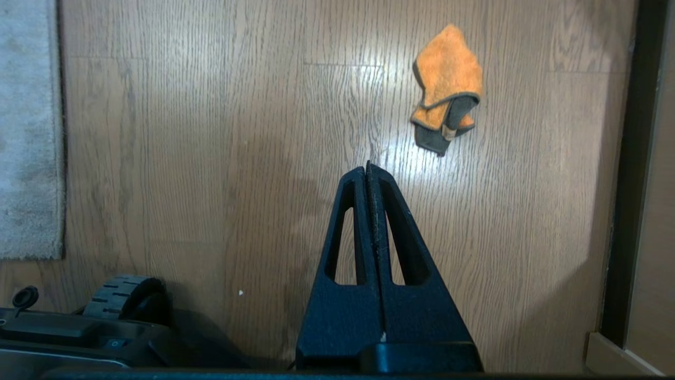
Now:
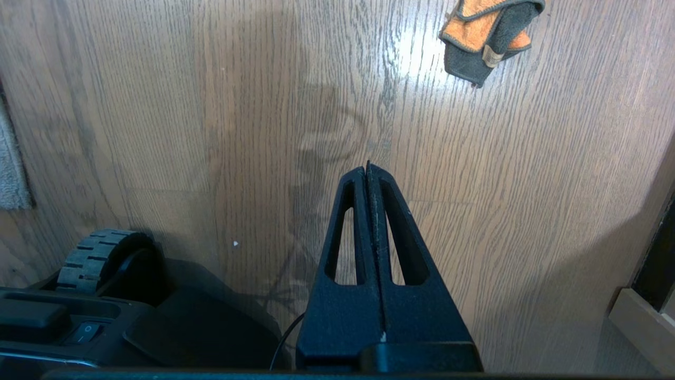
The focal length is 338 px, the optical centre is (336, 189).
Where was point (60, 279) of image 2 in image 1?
[85, 313]
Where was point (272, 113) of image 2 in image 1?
[282, 177]
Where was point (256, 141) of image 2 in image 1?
[267, 199]
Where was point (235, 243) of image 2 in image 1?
[240, 292]
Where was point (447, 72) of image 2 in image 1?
[417, 145]
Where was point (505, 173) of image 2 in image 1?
[472, 226]
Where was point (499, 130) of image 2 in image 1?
[462, 190]
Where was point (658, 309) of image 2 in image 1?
[621, 346]
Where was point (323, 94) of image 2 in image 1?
[323, 162]
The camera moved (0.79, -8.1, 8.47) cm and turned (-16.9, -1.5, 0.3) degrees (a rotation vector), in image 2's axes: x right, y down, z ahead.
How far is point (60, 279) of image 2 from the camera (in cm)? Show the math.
Match in image 1: (85, 313)
Lens distortion: small
Corrected for the turn = (85, 313) rotated by (16.9, 1.5, -0.3) degrees = (113, 208)
Shift in y = 208 - 279 = -71 px
Pixels from centre = 208 - 189 = 19 px
Depth = (focal length × move down - pixels from centre × move ahead) / shift = (338 × (-8.1) - 19 × 8.47) / (-71) = (-2737.8 - 160.93) / (-71) = -2898.73 / (-71) = 40.8 cm
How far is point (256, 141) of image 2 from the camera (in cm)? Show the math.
Match in image 1: (267, 199)
Lens distortion: small
Corrected for the turn = (267, 199) rotated by (16.9, 1.5, -0.3) degrees = (274, 98)
Shift in y = 98 - 141 = -43 px
Pixels from centre = 98 - 189 = -91 px
Depth = (focal length × move down - pixels from centre × move ahead) / shift = (338 × (-8.1) - (-91) × 8.47) / (-43) = (-2737.8 - (-770.77)) / (-43) = -1967.03 / (-43) = 45.7 cm
